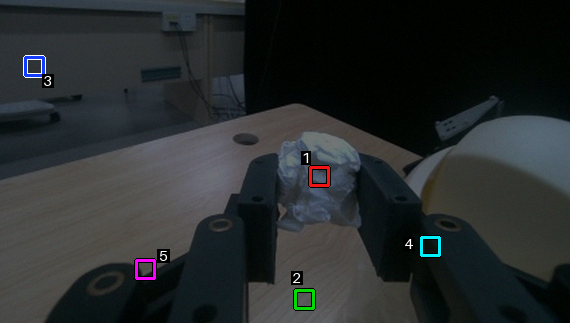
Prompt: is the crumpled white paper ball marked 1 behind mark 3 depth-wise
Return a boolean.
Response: false

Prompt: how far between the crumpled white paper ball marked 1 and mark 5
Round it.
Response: 0.27 m

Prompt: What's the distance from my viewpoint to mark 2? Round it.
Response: 0.29 m

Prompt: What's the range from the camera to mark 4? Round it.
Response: 0.06 m

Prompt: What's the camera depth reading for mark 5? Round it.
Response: 0.29 m

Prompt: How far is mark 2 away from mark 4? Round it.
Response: 0.26 m

